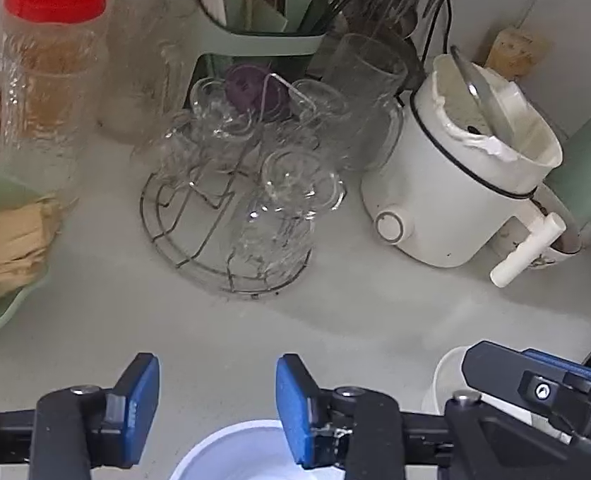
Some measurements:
Prompt: Given the spot at pixel (x=137, y=318) and the spot at pixel (x=265, y=50), return the one farther from the camera. Answer in a sentence.
Response: Checking the spot at pixel (x=137, y=318) against the spot at pixel (x=265, y=50), the farther from the camera turns out to be the spot at pixel (x=265, y=50).

Prompt: which is nearer, the spot at pixel (x=300, y=284) or the spot at pixel (x=145, y=323)
Answer in a sentence.
Response: Between the spot at pixel (x=300, y=284) and the spot at pixel (x=145, y=323), the lens is nearest to the spot at pixel (x=145, y=323).

Prompt: Let me know the depth of the spot at pixel (x=395, y=99). Measure in millimetres. No need to be exact. Answer in a sentence.
Response: Looking through the camera, the spot at pixel (x=395, y=99) is about 538 mm away.

Prompt: Is the spot at pixel (x=206, y=45) nearer the camera than the spot at pixel (x=404, y=249), or is it the reverse? Answer in a sentence.
Response: Of the spot at pixel (x=404, y=249) and the spot at pixel (x=206, y=45), the one nearer the lens is the spot at pixel (x=206, y=45).

Prompt: For the log: distance between the spot at pixel (x=404, y=249) and the spot at pixel (x=206, y=45)? Measure in millimetres. No need to be exact. Answer in a sentence.
Response: The 3D distance between the spot at pixel (x=404, y=249) and the spot at pixel (x=206, y=45) comes to 299 mm.

